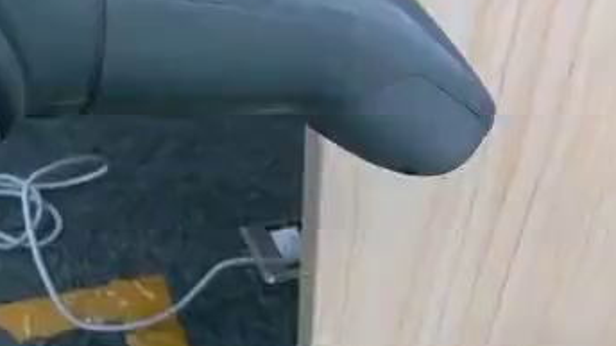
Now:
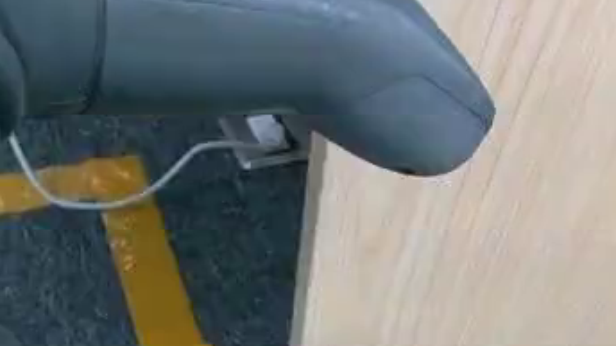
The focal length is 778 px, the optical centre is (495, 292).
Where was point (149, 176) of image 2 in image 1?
[174, 295]
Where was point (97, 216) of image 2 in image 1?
[121, 338]
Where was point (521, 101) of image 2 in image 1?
[527, 230]
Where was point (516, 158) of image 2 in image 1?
[526, 286]
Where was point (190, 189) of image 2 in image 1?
[214, 306]
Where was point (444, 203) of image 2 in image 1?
[452, 337]
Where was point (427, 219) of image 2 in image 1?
out of view
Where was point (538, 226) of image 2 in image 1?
out of view
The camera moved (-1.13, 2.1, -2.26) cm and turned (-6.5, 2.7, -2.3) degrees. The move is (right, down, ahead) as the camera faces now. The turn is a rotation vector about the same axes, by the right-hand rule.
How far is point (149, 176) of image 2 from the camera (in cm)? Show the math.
Same point in image 1: (174, 295)
Lens distortion: small
Without the rotation = (174, 295) rotated by (6.5, -2.7, 2.3) degrees = (130, 191)
Shift in x = 130 - 149 = -19 px
Pixels from centre = 130 - 495 = -365 px
Depth = (focal length * move right - pixels from centre * move ahead) / shift = (778 * (-1.13) - (-365) * (-2.26)) / (-19) = (-879.14 - 824.9) / (-19) = -1704.04 / (-19) = 89.7 cm
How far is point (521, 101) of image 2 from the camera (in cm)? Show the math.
Same point in image 1: (527, 230)
Lens distortion: small
Without the rotation = (527, 230) rotated by (6.5, -2.7, 2.3) degrees = (495, 141)
Shift in y = 141 - 101 = 40 px
Pixels from centre = 141 - 292 = -151 px
Depth = (focal length * move down - pixels from centre * move ahead) / shift = (778 * 2.1 - (-151) * (-2.26)) / 40 = (1633.8 - 341.26) / 40 = 1292.54 / 40 = 32.3 cm
